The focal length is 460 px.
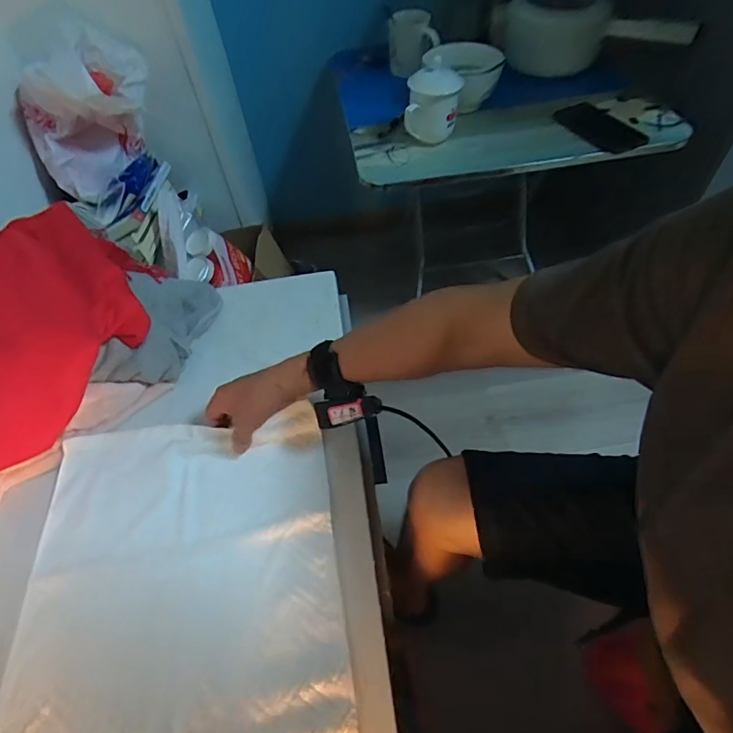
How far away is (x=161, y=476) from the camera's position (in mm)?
560

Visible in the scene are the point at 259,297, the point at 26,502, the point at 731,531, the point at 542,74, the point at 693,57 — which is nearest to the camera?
the point at 731,531

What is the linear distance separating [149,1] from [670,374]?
3.082 feet

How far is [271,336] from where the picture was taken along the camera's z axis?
0.68 m

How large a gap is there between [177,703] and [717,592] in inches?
17.56

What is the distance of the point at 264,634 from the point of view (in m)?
0.45

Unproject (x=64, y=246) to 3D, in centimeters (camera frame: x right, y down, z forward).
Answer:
(-37.0, -14.7, 56.5)

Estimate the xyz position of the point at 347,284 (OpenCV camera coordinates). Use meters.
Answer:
(-0.054, -0.237, 1.322)

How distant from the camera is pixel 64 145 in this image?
2.490 ft

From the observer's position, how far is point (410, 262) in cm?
125.2

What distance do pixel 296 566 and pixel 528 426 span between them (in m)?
0.73

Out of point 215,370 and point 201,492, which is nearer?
point 201,492

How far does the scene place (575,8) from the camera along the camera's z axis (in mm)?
894

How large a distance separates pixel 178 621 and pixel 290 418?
24.0 centimetres

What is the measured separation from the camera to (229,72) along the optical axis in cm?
104.3

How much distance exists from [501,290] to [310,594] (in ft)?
1.16

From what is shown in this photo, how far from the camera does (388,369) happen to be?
1.486 ft

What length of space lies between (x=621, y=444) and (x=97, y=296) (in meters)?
1.02

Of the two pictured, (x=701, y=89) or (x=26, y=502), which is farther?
(x=701, y=89)

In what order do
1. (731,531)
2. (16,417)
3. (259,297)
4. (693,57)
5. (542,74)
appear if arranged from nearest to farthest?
(731,531) < (16,417) < (259,297) < (693,57) < (542,74)

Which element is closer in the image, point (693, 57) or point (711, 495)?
point (711, 495)

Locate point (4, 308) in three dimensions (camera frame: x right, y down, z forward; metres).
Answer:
(-0.394, -0.063, 0.501)

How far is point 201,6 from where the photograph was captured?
0.98 metres
